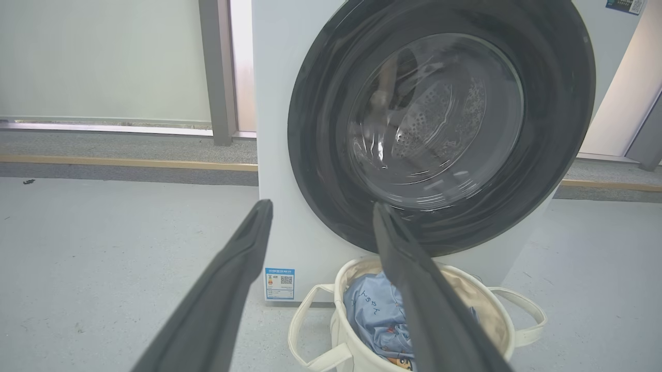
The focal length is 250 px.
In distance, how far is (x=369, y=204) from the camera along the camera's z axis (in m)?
0.48

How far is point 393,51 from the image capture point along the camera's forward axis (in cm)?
37.6

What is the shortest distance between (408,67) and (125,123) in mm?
1407

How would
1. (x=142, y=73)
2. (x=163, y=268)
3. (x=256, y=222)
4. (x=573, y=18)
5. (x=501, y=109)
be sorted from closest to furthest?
(x=256, y=222)
(x=573, y=18)
(x=501, y=109)
(x=163, y=268)
(x=142, y=73)

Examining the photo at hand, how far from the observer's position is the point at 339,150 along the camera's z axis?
440 mm

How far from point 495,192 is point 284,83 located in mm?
422

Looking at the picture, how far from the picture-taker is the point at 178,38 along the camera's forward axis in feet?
3.52

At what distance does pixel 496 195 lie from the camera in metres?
0.47

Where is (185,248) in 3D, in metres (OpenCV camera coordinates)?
(-0.465, 0.223, 0.834)

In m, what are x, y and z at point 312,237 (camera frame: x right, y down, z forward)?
(-0.032, 0.120, 0.537)

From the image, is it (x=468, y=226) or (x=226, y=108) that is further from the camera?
(x=226, y=108)

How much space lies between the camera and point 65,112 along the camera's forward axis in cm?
120.6

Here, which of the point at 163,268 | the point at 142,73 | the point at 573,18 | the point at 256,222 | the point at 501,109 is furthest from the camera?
the point at 142,73

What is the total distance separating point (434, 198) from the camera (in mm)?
510

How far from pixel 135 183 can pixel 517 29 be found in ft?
4.76

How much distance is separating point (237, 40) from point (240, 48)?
0.03m

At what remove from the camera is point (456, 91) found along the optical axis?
0.42 metres

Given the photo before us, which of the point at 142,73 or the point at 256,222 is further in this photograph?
the point at 142,73

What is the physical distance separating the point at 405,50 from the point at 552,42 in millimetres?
202

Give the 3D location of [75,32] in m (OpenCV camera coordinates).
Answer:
(-1.081, -0.635, 1.037)

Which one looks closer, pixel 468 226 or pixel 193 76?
pixel 468 226

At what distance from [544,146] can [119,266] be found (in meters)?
1.09

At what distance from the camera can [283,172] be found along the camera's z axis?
0.46m
